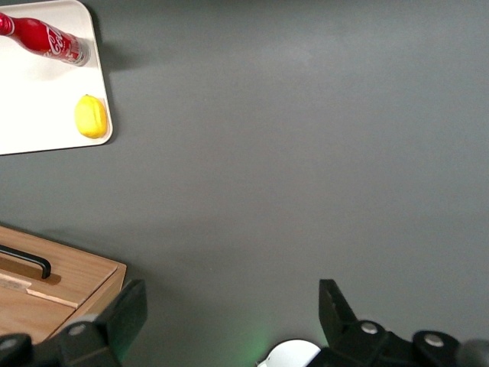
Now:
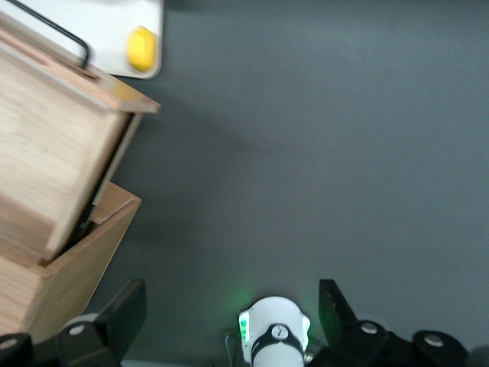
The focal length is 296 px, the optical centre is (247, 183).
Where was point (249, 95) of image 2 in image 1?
[211, 136]
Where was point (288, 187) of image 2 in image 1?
[276, 220]
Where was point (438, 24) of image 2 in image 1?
[389, 16]
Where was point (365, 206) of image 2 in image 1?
[365, 222]
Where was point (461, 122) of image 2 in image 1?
[445, 110]
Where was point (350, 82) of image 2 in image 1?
[312, 98]
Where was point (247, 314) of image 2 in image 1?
[264, 365]
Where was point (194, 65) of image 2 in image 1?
[147, 119]
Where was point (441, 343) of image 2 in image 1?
on the gripper
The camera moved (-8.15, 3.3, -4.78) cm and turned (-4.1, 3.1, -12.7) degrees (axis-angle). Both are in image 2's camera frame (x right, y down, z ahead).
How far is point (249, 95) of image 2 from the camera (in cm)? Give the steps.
Match in image 1: (211, 136)
Lens distortion: small
Without the rotation = (211, 136) rotated by (4.1, -3.1, 12.7) degrees = (208, 105)
Disparity in x = 208 - 249 = -41 px
Pixels from centre = 208 - 247 = -39 px
Depth = (focal length * move right - pixels from centre * move ahead) / disparity = (296 * (-8.15) - (-39) * (-4.78)) / (-41) = (-2412.4 - 186.42) / (-41) = -2598.82 / (-41) = 63.4 cm
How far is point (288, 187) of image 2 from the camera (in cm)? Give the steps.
Match in image 1: (276, 220)
Lens distortion: small
Without the rotation = (276, 220) rotated by (4.1, -3.1, 12.7) degrees = (253, 202)
Disparity in x = 253 - 288 = -35 px
Pixels from centre = 253 - 247 = 6 px
Depth = (focal length * move right - pixels from centre * move ahead) / disparity = (296 * (-8.15) - 6 * (-4.78)) / (-35) = (-2412.4 - (-28.68)) / (-35) = -2383.72 / (-35) = 68.1 cm
